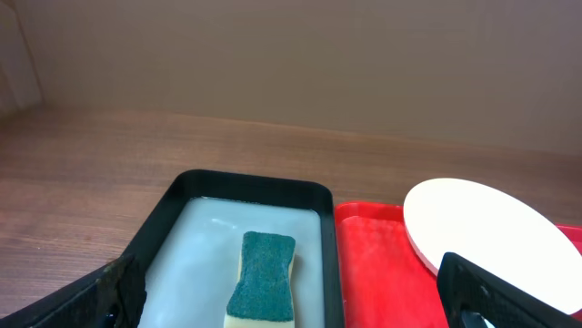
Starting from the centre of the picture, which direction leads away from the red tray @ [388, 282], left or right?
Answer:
Left
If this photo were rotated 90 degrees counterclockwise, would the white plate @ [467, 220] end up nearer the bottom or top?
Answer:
Top
